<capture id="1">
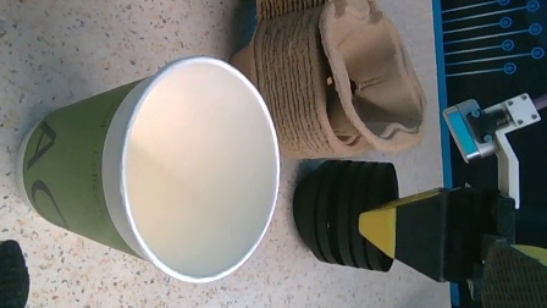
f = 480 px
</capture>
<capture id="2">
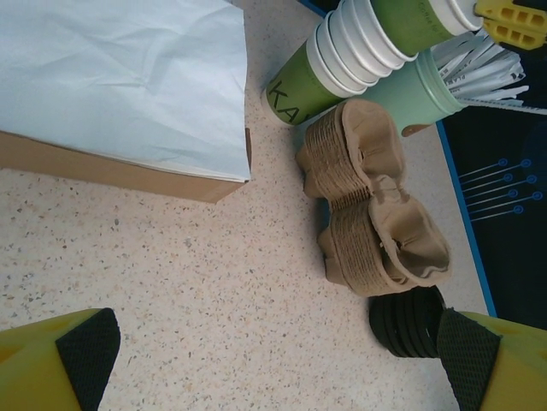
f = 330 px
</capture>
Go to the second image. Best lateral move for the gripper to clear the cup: left.
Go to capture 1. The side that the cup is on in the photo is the left.
